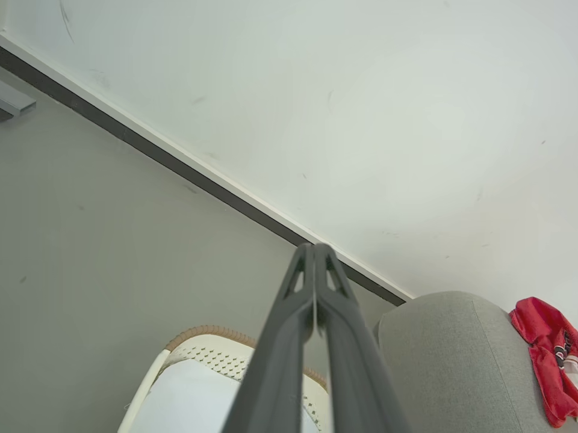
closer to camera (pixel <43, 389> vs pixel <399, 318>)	pixel <43, 389>
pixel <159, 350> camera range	48.3 centimeters
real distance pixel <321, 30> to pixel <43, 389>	68.4 centimeters
